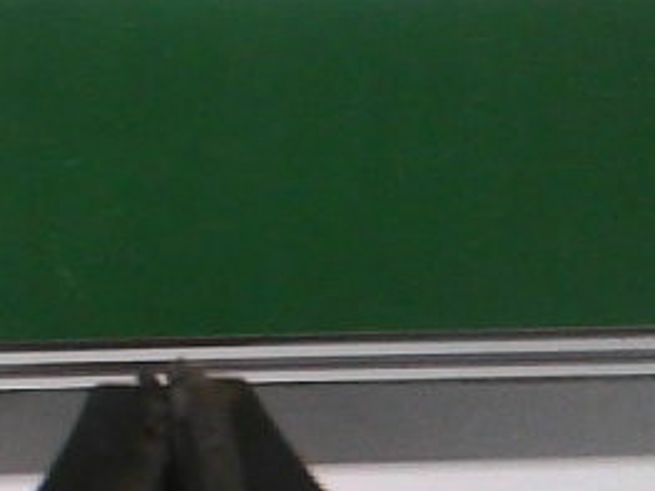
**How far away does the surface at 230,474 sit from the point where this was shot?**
Roughly 9.7 centimeters.

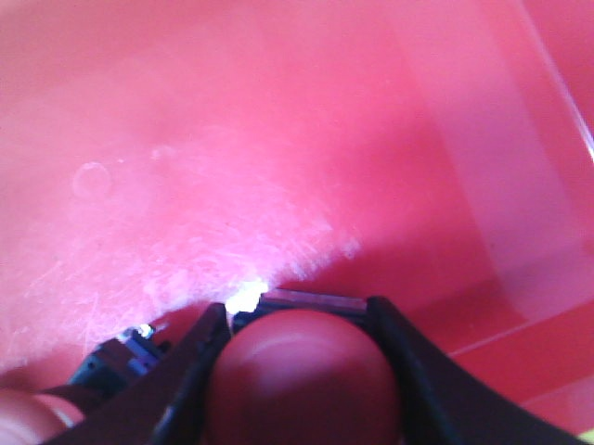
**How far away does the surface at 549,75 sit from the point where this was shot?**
Roughly 16.2 centimeters.

